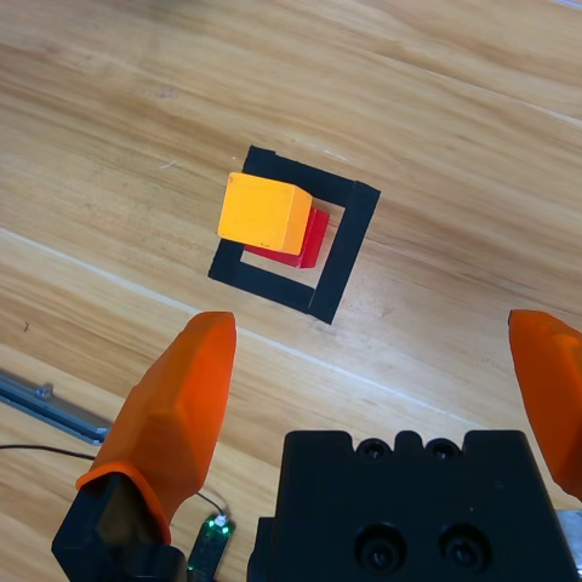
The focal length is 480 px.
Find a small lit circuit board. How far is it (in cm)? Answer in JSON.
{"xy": [211, 536], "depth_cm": 36.5}
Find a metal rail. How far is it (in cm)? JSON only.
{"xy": [27, 401], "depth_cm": 37.9}
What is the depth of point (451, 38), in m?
0.32
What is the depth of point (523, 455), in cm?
7.8
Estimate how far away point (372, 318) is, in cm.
34.4
